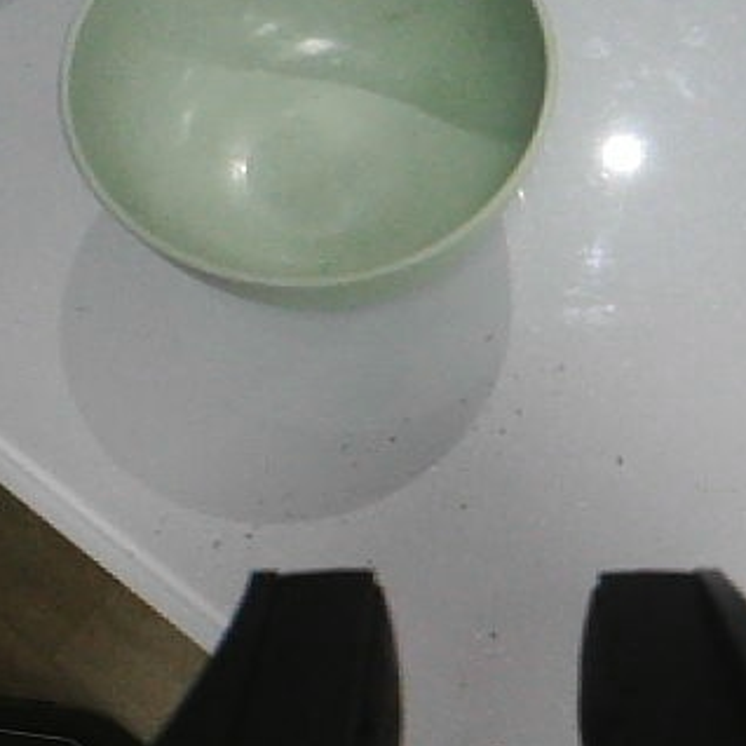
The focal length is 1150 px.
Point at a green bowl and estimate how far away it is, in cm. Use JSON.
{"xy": [310, 73], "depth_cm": 37.0}
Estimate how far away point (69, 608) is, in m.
1.037
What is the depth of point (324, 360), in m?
0.346
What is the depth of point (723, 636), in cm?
9.8
